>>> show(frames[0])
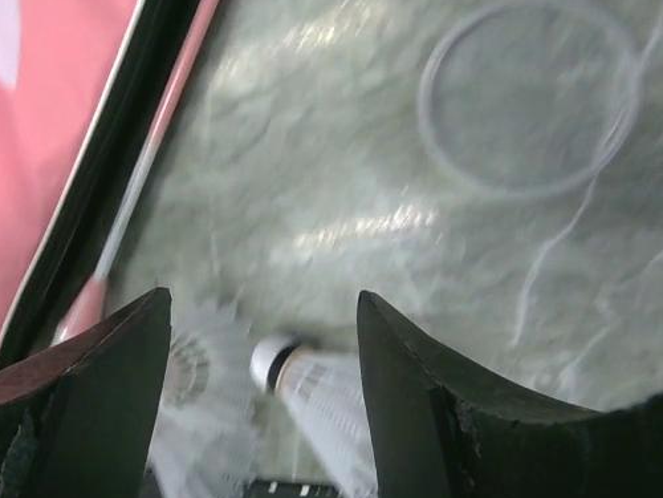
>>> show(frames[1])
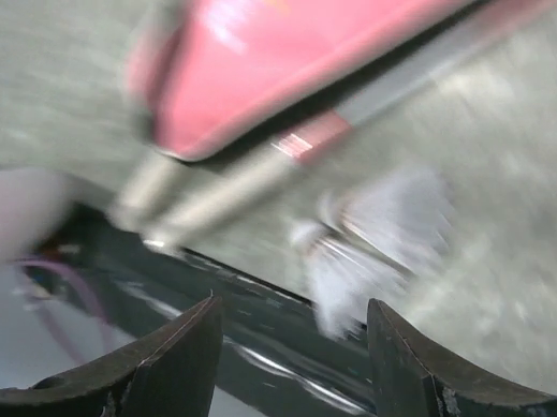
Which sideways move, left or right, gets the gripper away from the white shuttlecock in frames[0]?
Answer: Right.
